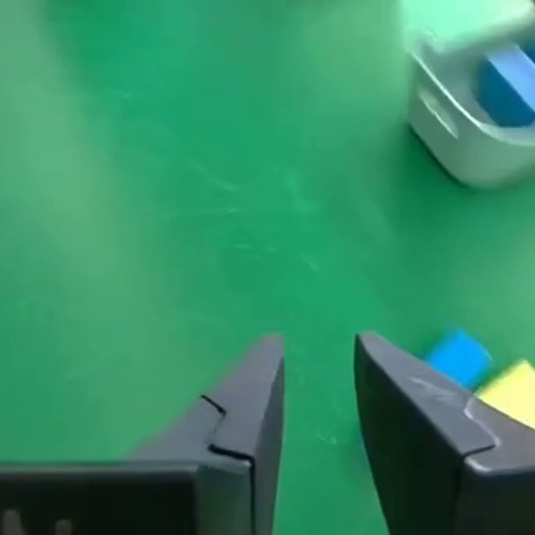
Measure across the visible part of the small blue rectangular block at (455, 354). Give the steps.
True size ≈ 2.7 cm
Edge pixels: (440, 344), (483, 373)
Size in the image = √((483 - 440)² + (373 - 344)²) = 52 px
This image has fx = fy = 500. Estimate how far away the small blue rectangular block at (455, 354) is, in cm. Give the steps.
Depth = focal length · true size / size in the image = 500 · 2.7 / 52 = 26.0 cm
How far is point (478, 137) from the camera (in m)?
0.28
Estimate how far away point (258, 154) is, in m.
0.33
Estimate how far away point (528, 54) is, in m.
0.35
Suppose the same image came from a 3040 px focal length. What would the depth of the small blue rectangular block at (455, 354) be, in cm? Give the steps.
Depth = focal length · true size / size in the image = 3040 · 2.7 / 52 = 157.8 cm
